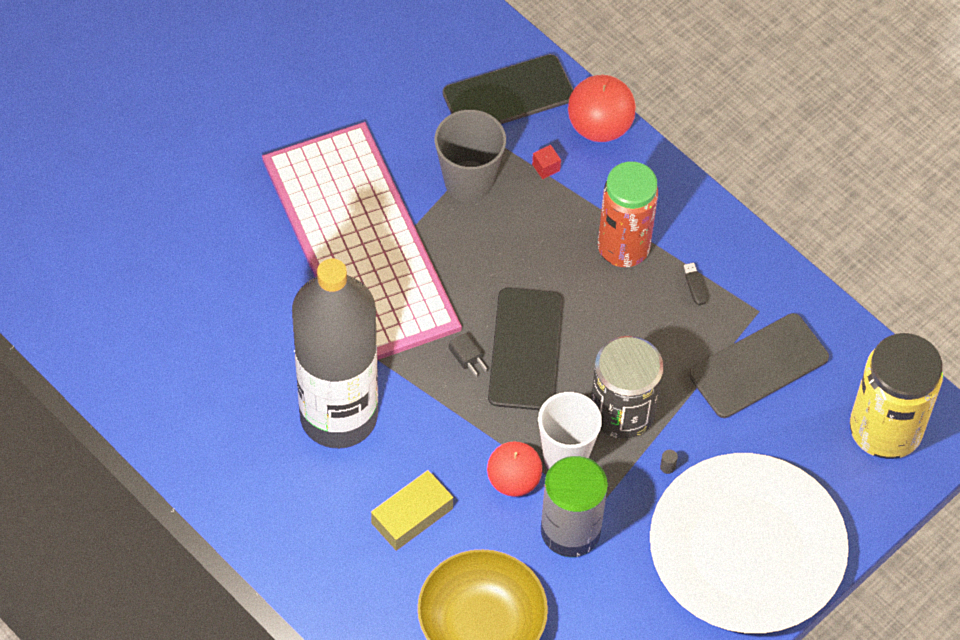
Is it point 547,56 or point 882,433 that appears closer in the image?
point 882,433

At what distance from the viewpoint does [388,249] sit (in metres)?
3.13

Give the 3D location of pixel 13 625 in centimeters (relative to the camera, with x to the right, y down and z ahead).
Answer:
(-62.2, 40.7, 361.8)

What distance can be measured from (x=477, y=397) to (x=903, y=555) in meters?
0.93

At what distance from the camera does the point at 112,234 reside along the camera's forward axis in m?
3.15

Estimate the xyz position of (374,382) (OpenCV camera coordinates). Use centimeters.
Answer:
(-11.4, 6.8, 294.5)

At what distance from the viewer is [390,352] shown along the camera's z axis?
307.0 centimetres

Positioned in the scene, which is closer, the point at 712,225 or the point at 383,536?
the point at 383,536

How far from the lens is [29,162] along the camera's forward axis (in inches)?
125.87

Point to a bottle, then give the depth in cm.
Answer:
(336, 357), 283.8 cm

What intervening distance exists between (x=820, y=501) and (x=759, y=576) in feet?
0.36

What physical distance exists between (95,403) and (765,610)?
2.554 ft

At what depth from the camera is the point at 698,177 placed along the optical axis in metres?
3.21

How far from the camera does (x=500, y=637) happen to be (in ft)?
9.53

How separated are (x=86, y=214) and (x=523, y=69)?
0.55 meters

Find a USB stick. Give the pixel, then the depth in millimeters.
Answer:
[695, 284], 3123 millimeters

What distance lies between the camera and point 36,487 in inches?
117.27

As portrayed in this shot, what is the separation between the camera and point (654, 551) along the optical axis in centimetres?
294.3
